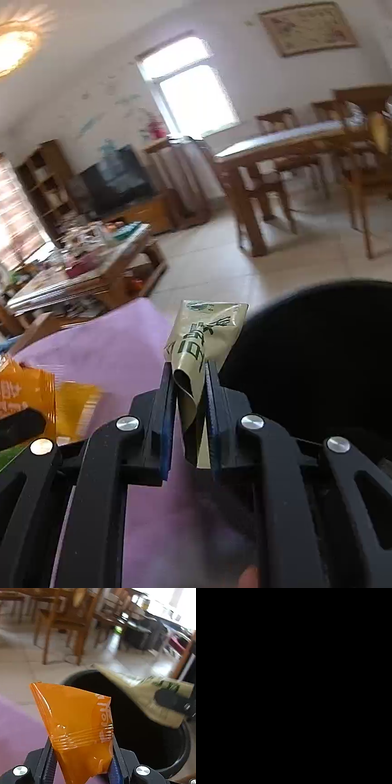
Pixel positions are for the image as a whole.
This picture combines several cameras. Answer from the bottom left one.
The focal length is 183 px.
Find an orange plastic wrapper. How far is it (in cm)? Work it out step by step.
Position in the image: (78, 726)
Edges: (49, 740), (112, 719)
Size in the image = √((112 − 49)² + (740 − 719)²) = 66 px
Real size ≈ 3.7 cm
Depth = focal length × real size ÷ size in the image = 183 × 3.7 ÷ 66 = 10.3 cm
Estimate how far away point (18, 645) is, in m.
1.944
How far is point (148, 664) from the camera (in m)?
2.563
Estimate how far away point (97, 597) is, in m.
1.513
